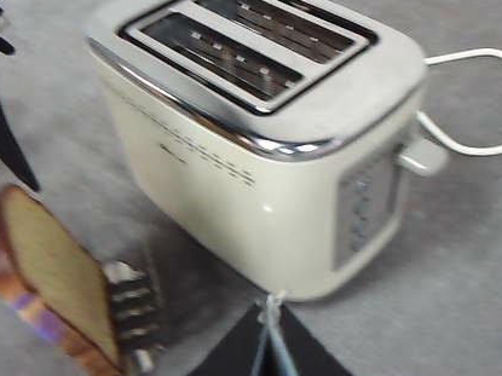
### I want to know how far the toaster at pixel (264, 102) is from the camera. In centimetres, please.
About 33.8 centimetres

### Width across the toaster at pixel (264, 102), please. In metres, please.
About 0.287 metres

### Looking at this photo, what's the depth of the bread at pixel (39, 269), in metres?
About 0.338 metres

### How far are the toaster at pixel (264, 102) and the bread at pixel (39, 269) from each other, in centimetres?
About 17.3 centimetres

